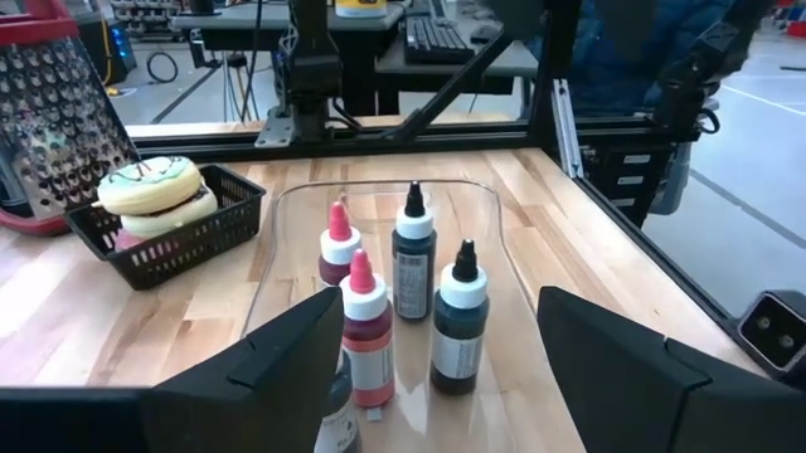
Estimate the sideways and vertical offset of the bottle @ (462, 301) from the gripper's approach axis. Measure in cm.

2.2cm right, 6.4cm down.

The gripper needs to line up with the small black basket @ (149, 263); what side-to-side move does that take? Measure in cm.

24.2cm left.

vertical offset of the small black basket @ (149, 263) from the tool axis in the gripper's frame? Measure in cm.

9.7cm down.

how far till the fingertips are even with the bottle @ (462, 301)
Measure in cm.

Approximately 11.2cm.

